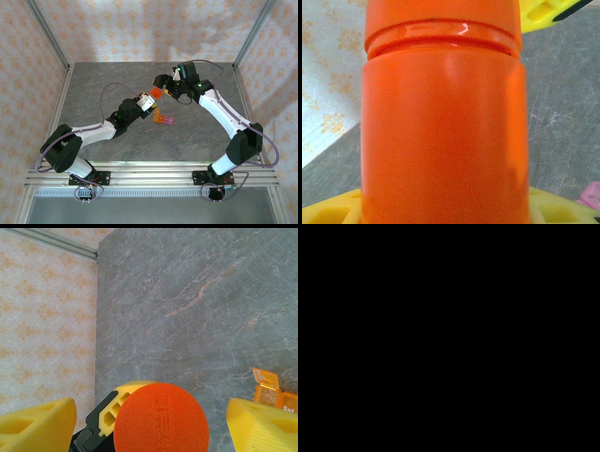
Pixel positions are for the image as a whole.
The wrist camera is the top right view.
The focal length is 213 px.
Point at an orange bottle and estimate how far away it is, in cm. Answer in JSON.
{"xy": [442, 131], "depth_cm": 5.0}
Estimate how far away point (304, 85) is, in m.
0.425
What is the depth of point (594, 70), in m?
0.357
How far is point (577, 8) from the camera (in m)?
0.098
